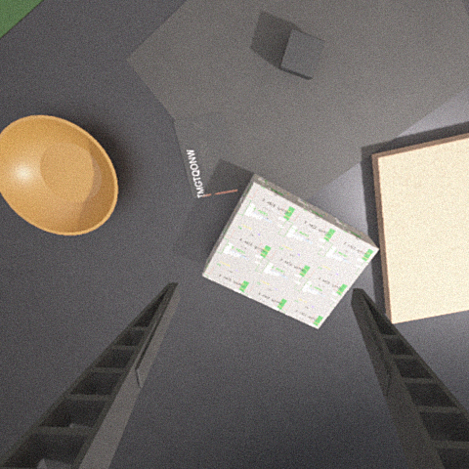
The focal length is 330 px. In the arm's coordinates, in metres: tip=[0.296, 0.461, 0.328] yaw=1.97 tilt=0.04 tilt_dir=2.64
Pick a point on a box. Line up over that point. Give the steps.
Box: at (287, 253)
Going straight down, the gripper lands at: (261, 163)
Gap right in the picture ≈ 0.030 m
Gap up in the picture ≈ -0.090 m
Picture right, in the arm's axes = (cos(yaw), sin(yaw)) = (cos(1.97), sin(1.97)) = (-0.389, 0.921)
Picture up, in the arm's axes = (-sin(yaw), cos(yaw)) = (-0.921, -0.389)
Move = gap right * picture right + gap up * picture up = 0.030 * (-0.389, 0.921) + (-0.090) * (-0.921, -0.389) = (0.071, 0.063) m
Goal = tip + move = (0.296, 0.461) + (0.071, 0.063) = (0.367, 0.524) m
Distance to move = sqrt(0.071^2 + 0.063^2) = 0.095 m
Lined up to begin with (within 0.02 m)? 0.095 >= 0.02, so no
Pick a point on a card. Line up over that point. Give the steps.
Card: at (207, 154)
Going straight down, the gripper lands at: (261, 163)
Gap right in the picture ≈ -0.059 m
Gap up in the picture ≈ 0.009 m
Picture right, in the arm's axes = (cos(yaw), sin(yaw)) = (cos(1.97), sin(1.97)) = (-0.389, 0.921)
Picture up, in the arm's axes = (-sin(yaw), cos(yaw)) = (-0.921, -0.389)
Move = gap right * picture right + gap up * picture up = -0.059 * (-0.389, 0.921) + 0.009 * (-0.921, -0.389) = (0.015, -0.058) m
Goal = tip + move = (0.296, 0.461) + (0.015, -0.058) = (0.311, 0.403) m
Distance to move = sqrt(0.015^2 + (-0.058)^2) = 0.060 m
Lined up to begin with (within 0.02 m)? 0.060 >= 0.02, so no
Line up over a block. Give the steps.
Block: at (301, 54)
Going straight down, the gripper lands at: (261, 163)
Gap right in the picture ≈ 0.033 m
Gap up in the picture ≈ 0.106 m
Picture right, in the arm's axes = (cos(yaw), sin(yaw)) = (cos(1.97), sin(1.97)) = (-0.389, 0.921)
Picture up, in the arm's axes = (-sin(yaw), cos(yaw)) = (-0.921, -0.389)
Move = gap right * picture right + gap up * picture up = 0.033 * (-0.389, 0.921) + 0.106 * (-0.921, -0.389) = (-0.110, -0.011) m
Goal = tip + move = (0.296, 0.461) + (-0.110, -0.011) = (0.186, 0.450) m
Distance to move = sqrt((-0.110)^2 + (-0.011)^2) = 0.111 m
Lined up to begin with (within 0.02 m)? 0.111 >= 0.02, so no
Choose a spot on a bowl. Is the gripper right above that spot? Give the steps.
Bowl: at (55, 175)
Going straight down, the gripper lands at: (261, 163)
Gap right in the picture ≈ -0.230 m
Gap up in the picture ≈ -0.018 m
Picture right, in the arm's axes = (cos(yaw), sin(yaw)) = (cos(1.97), sin(1.97)) = (-0.389, 0.921)
Picture up, in the arm's axes = (-sin(yaw), cos(yaw)) = (-0.921, -0.389)
Move = gap right * picture right + gap up * picture up = -0.230 * (-0.389, 0.921) + (-0.018) * (-0.921, -0.389) = (0.106, -0.205) m
Goal = tip + move = (0.296, 0.461) + (0.106, -0.205) = (0.402, 0.256) m
Distance to move = sqrt(0.106^2 + (-0.205)^2) = 0.231 m
Lined up (within 0.02 m)? 0.231 >= 0.02, so no
